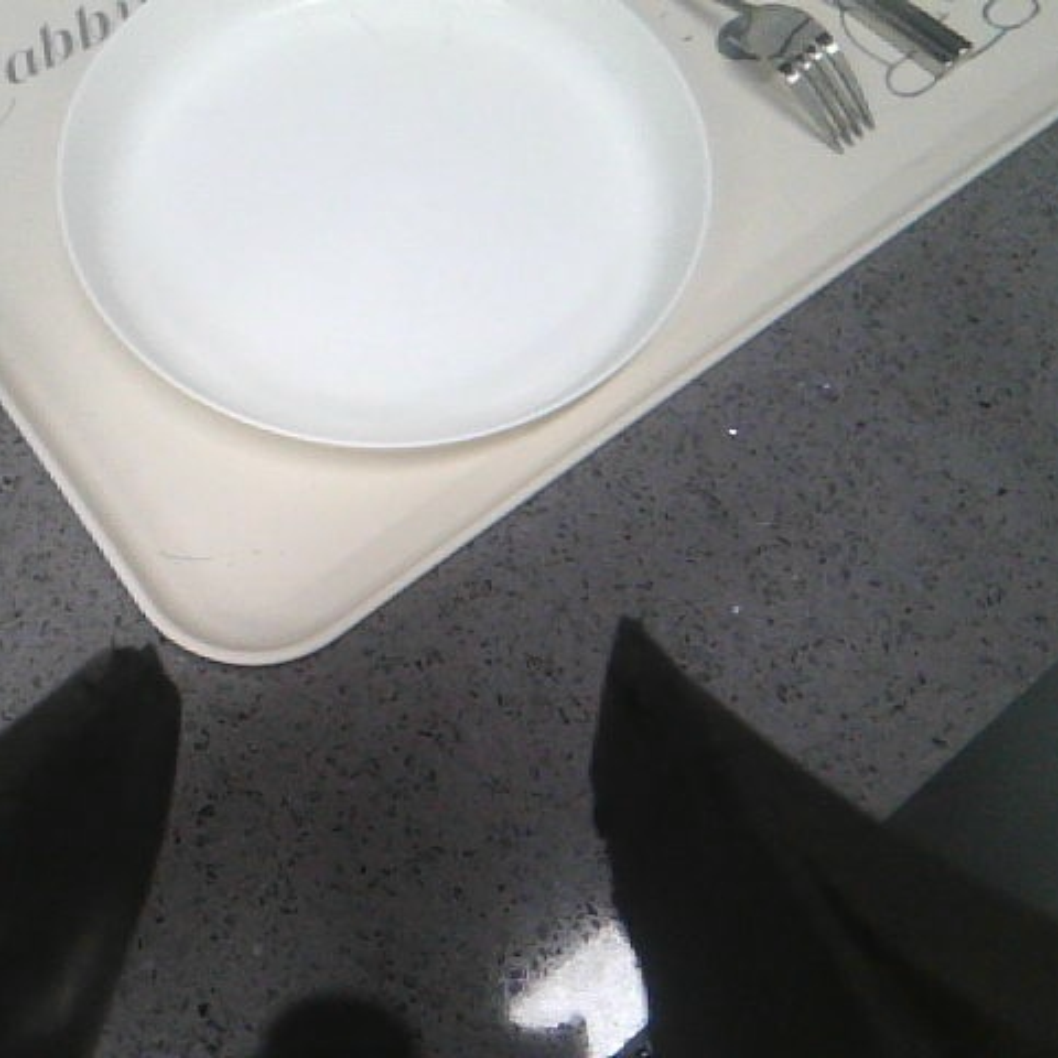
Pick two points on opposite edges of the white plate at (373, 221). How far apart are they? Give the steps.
Physical span ≈ 18.1 cm
Edge pixels: (62, 223), (706, 223)
Span in pixels = 706 − 62 = 644 px
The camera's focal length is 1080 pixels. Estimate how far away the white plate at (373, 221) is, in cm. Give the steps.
Distance from the camera = focal length × physical span ÷ span in pixels = 1080 × 18.1 ÷ 644 = 30.4 cm
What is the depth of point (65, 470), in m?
0.282
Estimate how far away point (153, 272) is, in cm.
31.3
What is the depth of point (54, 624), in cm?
27.5
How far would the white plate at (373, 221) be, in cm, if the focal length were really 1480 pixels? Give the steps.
Distance from the camera = focal length × physical span ÷ span in pixels = 1480 × 18.1 ÷ 644 = 41.6 cm
